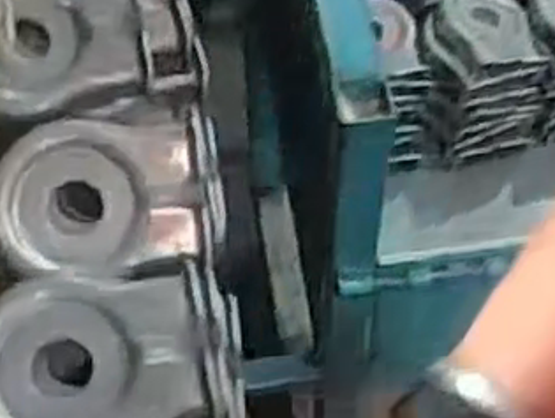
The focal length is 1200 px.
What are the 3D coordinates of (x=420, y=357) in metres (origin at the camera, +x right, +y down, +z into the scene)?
(0.133, 0.137, 1.116)

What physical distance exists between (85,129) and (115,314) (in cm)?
11.9

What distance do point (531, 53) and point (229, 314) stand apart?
0.586 m

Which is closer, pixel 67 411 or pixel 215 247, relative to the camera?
pixel 67 411

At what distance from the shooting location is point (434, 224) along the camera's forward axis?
46.44 inches

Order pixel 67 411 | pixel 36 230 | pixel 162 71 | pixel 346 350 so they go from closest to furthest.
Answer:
pixel 67 411
pixel 36 230
pixel 162 71
pixel 346 350

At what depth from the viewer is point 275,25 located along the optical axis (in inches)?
57.74

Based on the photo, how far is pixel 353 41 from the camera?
1.163m

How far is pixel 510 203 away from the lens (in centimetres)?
117.0

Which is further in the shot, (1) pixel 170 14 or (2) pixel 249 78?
(2) pixel 249 78

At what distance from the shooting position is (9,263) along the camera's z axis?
0.665 meters

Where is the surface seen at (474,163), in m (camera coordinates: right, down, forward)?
(0.193, -0.045, 1.168)

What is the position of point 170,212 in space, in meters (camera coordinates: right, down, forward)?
(-0.060, 0.002, 0.664)

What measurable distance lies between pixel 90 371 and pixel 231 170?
39.35 inches

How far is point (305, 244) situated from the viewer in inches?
64.72

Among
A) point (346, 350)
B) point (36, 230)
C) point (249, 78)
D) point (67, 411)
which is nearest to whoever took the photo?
point (67, 411)

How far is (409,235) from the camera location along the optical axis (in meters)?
1.181

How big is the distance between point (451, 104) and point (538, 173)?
0.114m

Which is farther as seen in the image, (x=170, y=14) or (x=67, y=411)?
(x=170, y=14)

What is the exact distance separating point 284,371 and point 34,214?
480 millimetres

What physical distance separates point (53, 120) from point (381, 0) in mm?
552

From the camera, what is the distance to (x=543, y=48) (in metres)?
1.115

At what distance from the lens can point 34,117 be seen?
678 mm
